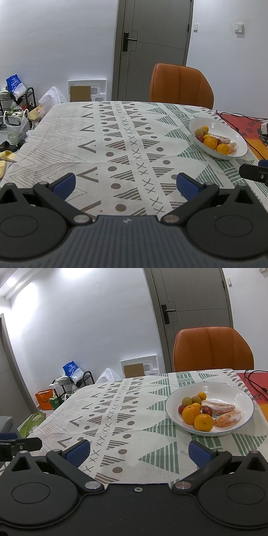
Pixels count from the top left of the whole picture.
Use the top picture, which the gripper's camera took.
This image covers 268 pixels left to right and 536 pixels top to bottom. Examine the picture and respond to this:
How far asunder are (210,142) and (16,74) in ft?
6.769

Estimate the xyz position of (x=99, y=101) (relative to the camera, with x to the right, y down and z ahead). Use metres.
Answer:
(-0.137, -0.129, 0.597)

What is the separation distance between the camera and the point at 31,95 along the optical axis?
1.535 meters

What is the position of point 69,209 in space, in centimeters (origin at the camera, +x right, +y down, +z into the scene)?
(-3.0, 3.6, 6.2)

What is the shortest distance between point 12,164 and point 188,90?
3.201 feet

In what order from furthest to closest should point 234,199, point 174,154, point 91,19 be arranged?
point 91,19, point 174,154, point 234,199

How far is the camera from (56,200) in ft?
0.223

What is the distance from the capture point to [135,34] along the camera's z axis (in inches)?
57.31

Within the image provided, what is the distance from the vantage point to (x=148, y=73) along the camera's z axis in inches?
67.99

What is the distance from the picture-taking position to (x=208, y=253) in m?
0.036

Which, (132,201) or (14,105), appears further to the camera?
(14,105)

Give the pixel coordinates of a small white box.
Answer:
(264,127)

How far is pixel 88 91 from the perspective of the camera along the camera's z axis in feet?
5.492

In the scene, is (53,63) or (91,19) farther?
(53,63)

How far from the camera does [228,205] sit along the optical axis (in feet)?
0.202

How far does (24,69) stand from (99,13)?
109.6cm

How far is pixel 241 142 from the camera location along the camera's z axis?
40.1cm

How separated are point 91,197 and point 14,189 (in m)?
0.190
